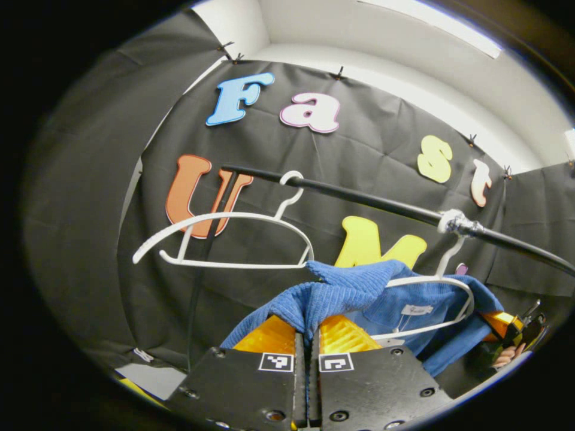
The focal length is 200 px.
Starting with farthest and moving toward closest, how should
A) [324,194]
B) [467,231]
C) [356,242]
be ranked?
[356,242] > [324,194] > [467,231]

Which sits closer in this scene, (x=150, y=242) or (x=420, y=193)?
(x=150, y=242)

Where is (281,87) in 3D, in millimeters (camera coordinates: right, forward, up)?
(-41, 607, 580)

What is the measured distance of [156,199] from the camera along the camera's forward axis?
0.564 meters

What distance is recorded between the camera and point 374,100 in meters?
0.593

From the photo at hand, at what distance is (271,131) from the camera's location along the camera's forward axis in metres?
0.593

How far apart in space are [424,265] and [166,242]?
0.906 m

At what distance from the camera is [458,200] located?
53.1 centimetres

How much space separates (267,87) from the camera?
604 mm

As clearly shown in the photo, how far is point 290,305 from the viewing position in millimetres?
113

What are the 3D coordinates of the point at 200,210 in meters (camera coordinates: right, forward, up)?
(-0.279, 0.573, 0.020)

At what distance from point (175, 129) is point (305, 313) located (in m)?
0.790

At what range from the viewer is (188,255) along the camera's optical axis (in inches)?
21.97

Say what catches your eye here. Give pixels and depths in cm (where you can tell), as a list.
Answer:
- bare hanger [226,239]
- black rail [376,203]: 20.1 cm
- white hanger [436,302]

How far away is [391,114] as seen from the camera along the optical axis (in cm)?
58.2

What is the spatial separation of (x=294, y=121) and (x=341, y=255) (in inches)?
20.81

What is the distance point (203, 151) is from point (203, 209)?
0.743ft

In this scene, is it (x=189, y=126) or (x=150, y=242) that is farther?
(x=189, y=126)
